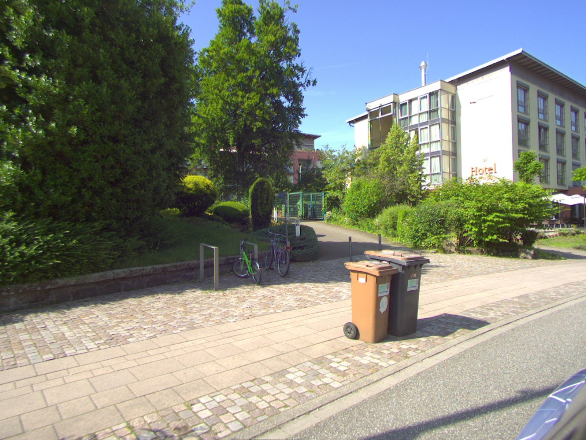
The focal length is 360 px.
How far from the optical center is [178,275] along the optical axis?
8109mm

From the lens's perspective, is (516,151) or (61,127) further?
(516,151)

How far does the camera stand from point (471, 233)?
15.6 meters

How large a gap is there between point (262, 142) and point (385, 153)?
487 inches

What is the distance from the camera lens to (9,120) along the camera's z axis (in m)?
6.11

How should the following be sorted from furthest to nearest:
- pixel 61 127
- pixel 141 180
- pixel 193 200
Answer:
pixel 193 200 > pixel 141 180 > pixel 61 127

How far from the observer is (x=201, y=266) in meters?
8.13

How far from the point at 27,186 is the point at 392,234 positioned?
16217 millimetres

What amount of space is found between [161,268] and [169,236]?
217 cm

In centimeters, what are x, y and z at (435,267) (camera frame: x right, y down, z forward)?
(419, 136, 1105)

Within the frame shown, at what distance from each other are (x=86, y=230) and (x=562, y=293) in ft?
31.6

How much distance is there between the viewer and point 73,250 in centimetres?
642

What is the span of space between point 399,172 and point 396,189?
2953mm

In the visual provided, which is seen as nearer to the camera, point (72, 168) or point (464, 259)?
point (72, 168)

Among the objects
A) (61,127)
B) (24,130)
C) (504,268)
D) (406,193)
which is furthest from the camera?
(406,193)

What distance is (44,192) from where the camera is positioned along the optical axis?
644cm

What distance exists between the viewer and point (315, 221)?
27619 millimetres

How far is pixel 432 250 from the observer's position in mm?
15286

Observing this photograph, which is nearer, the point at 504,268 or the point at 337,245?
the point at 504,268

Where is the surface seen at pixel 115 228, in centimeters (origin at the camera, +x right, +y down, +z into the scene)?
(-408, 18, 809)

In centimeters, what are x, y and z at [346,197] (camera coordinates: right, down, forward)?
(349, -143, 2426)

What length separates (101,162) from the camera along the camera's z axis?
7.03 m

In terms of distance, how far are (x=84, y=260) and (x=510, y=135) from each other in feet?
113
